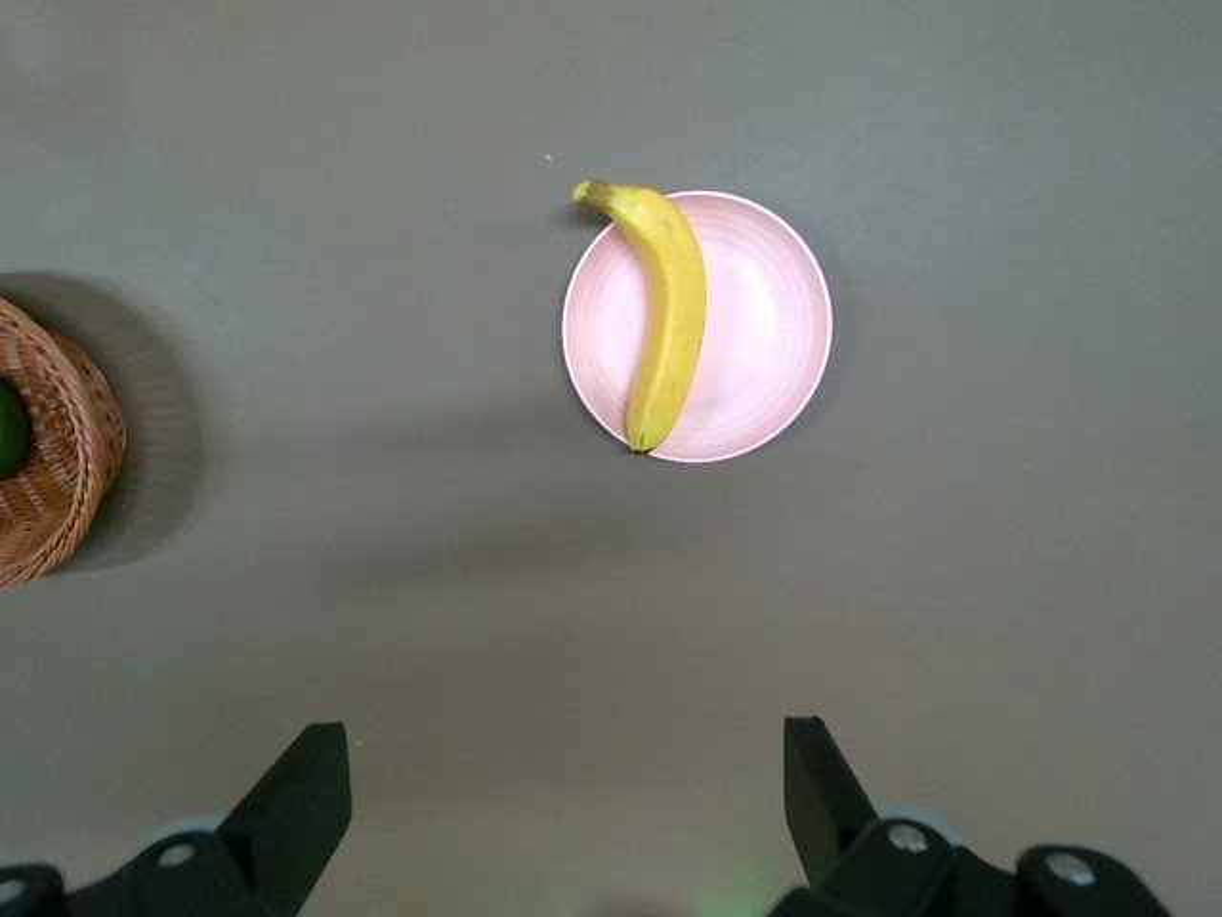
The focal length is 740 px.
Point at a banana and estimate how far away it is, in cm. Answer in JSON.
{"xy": [652, 220], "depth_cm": 50.9}
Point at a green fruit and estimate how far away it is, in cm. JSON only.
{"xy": [14, 419], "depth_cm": 56.7}
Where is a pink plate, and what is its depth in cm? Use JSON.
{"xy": [770, 304], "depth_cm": 54.8}
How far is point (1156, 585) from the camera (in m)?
0.578
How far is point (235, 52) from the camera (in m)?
0.547
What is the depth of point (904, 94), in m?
0.518
